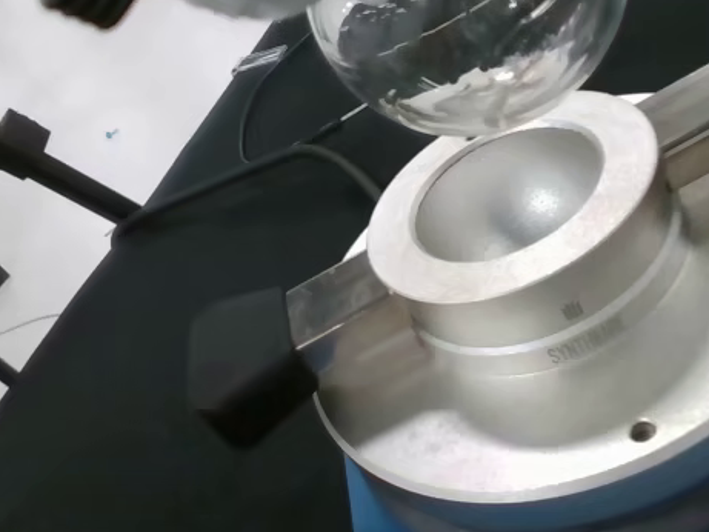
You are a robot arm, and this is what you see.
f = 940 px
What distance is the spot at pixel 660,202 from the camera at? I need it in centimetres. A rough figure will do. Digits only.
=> 22
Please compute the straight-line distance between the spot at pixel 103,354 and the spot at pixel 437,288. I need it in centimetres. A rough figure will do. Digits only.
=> 33
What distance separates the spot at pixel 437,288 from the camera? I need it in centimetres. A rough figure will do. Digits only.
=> 22
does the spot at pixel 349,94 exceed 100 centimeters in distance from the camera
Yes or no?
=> No.
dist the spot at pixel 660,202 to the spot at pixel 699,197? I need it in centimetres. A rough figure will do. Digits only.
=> 3
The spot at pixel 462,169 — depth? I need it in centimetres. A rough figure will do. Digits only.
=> 26
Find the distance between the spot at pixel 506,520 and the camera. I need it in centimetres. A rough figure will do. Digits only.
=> 21
